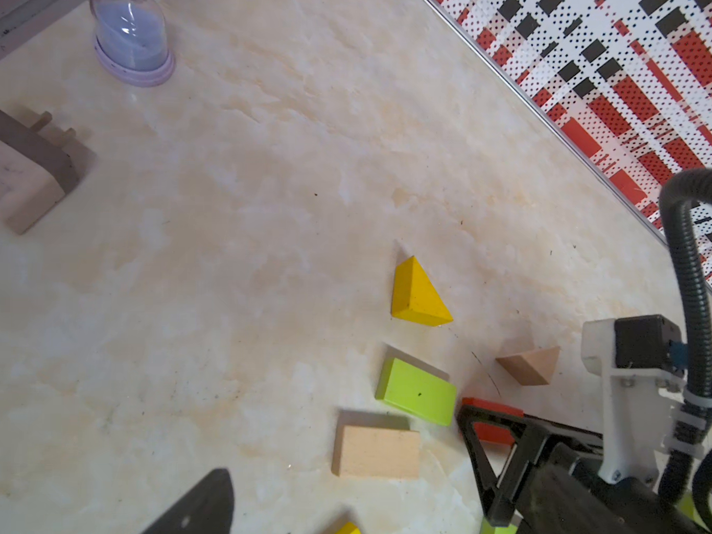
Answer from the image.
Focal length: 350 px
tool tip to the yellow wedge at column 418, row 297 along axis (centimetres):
17.0
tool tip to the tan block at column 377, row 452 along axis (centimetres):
10.2
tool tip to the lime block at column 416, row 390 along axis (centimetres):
13.8
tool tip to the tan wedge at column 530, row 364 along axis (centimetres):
17.9
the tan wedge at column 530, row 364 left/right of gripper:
right
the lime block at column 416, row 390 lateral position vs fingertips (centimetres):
right: 2.3
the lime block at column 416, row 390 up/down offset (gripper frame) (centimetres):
down: 9.2
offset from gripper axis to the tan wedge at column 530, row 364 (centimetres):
right: 12.5 and down: 10.3
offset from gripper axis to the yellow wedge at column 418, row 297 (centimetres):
right: 2.5 and down: 3.6
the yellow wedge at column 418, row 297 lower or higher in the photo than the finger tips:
higher
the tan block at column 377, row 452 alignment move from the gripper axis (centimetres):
left: 0.5 and down: 10.9
